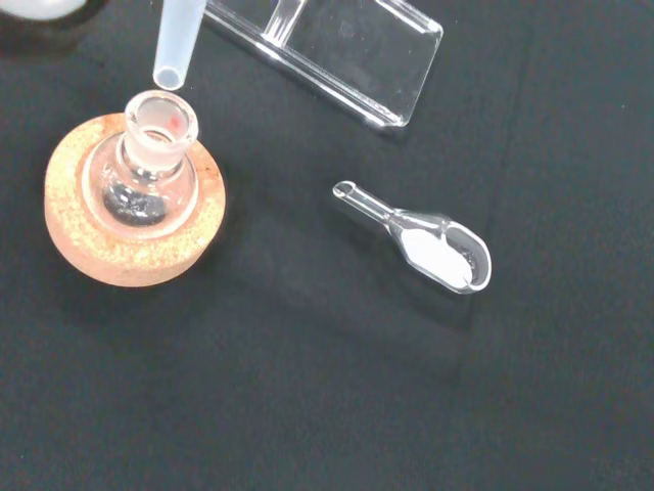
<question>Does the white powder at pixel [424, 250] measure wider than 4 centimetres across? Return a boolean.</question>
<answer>False</answer>
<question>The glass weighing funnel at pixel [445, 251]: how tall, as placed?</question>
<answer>Approx. 2.5 centimetres.</answer>
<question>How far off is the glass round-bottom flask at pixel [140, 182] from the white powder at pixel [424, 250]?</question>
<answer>Approx. 17.0 centimetres.</answer>
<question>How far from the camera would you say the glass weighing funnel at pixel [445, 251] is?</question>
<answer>Approx. 36.8 centimetres.</answer>
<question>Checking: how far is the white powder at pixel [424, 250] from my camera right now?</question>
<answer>Approx. 36.5 centimetres.</answer>
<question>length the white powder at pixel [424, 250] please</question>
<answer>Approx. 5.0 centimetres.</answer>
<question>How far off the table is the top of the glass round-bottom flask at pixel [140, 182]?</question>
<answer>Approx. 9.1 centimetres.</answer>
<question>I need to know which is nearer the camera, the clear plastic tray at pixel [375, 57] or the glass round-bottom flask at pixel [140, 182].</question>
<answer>The glass round-bottom flask.</answer>
